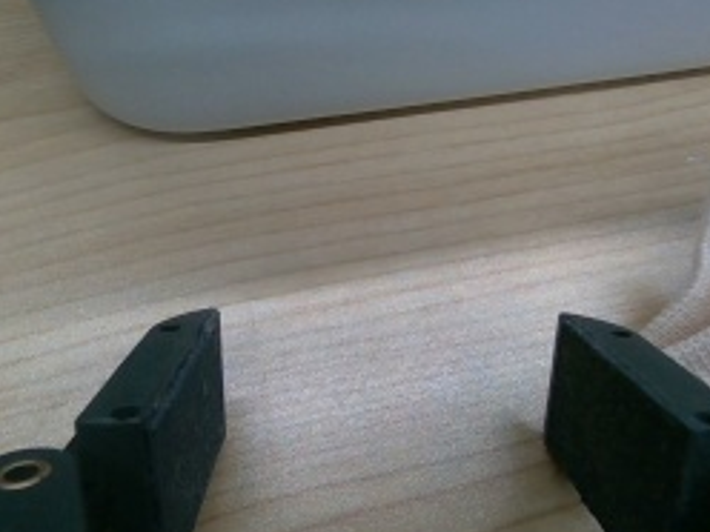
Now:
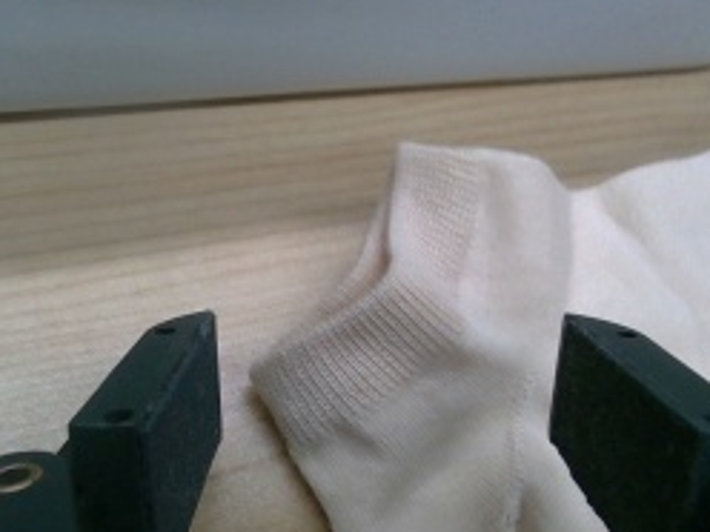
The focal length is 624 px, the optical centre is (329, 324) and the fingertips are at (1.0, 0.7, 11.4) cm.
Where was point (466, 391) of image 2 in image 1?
out of view
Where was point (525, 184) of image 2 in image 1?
out of view
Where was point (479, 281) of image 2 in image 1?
out of view
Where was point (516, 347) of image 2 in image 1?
out of view
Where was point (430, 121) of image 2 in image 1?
out of view
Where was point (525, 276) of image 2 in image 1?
out of view
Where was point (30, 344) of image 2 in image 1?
[323, 364]
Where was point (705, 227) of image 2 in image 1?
out of view
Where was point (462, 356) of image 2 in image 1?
out of view
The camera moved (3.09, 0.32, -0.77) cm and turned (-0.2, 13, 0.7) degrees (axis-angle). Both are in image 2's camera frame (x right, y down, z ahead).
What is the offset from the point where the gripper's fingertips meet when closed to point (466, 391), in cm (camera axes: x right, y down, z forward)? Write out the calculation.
In image 1: out of view, so can't triangulate
Depth ≈ 12.0 cm
Right of the camera = (x - centre x) * depth / focal length = (466 - 329) * 12.0 / 624 = 2.6 cm
Down from the camera = (y - centre y) * depth / focal length = (391 - 324) * 12.0 / 624 = 1.3 cm
Offset = (right, down, depth) - fingertips = (2.6, 1.3, 12.0) - (1.0, 0.7, 11.4) = (1.6, 0.6, 0.6) cm
Is that point where the fingertips would close? yes
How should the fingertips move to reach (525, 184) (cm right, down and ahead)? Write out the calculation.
In image 1: out of view, so can't triangulate
Depth ≈ 13.2 cm
Right of the camera = (x - centre x) * depth / focal length = (525 - 329) * 13.2 / 624 = 4.1 cm
Down from the camera = (y - centre y) * depth / focal length = (184 - 324) * 13.2 / 624 = -3.0 cm
Offset = (right, down, depth) - fingertips = (4.1, -3.0, 13.2) - (1.0, 0.7, 11.4) = (3.1, -3.7, 1.8) cm
Is that point where the fingertips would close? no
